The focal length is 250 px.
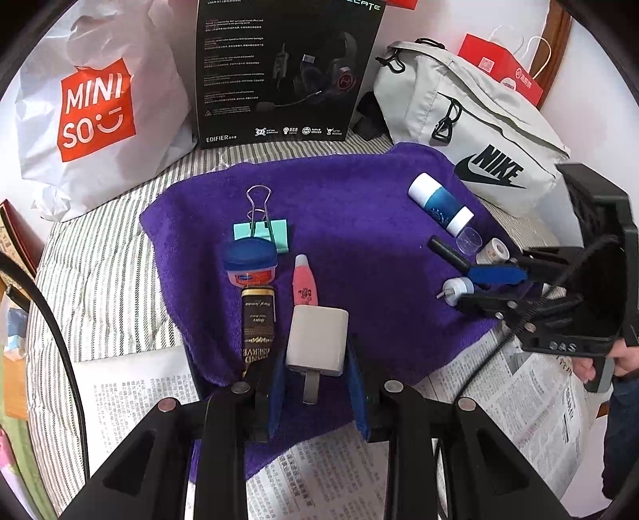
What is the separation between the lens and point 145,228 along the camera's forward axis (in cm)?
16.2

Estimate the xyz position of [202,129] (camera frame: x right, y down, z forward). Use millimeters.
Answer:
(-140, -184, 240)

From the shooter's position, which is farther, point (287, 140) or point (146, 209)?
point (287, 140)

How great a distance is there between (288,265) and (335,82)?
0.808 ft

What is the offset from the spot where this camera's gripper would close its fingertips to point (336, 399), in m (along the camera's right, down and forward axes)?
(0.013, 0.042, 0.012)

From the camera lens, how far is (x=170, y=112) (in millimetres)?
183

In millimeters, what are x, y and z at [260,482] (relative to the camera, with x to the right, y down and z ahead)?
(-34, 126, 110)

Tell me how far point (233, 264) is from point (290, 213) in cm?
9.3

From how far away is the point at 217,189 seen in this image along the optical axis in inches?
7.49

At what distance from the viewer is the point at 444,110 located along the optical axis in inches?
9.18

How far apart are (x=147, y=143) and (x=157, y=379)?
0.725 feet

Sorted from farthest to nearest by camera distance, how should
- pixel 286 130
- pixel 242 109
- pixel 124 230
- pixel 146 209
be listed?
1. pixel 286 130
2. pixel 242 109
3. pixel 124 230
4. pixel 146 209

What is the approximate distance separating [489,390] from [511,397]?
0.04 metres

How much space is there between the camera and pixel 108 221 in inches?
7.42

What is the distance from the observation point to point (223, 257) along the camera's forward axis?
147mm

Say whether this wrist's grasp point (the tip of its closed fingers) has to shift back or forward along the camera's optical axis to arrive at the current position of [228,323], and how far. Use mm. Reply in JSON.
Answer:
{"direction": "forward", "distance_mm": 27}

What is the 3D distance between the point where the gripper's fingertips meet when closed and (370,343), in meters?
0.06

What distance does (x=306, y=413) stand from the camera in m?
0.14

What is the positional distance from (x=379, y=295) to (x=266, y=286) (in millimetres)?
87

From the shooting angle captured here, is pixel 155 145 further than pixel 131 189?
No

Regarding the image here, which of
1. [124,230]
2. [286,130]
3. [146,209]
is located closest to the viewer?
[146,209]

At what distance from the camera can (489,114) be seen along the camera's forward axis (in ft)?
0.74

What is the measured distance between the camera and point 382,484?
11.7 cm

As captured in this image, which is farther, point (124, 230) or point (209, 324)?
point (124, 230)

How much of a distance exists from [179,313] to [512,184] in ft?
1.48

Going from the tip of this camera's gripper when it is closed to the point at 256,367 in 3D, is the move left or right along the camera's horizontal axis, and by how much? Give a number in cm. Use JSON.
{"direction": "left", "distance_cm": 2.4}

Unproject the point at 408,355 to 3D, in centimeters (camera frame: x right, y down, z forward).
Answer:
(6.9, 5.7, 16.6)
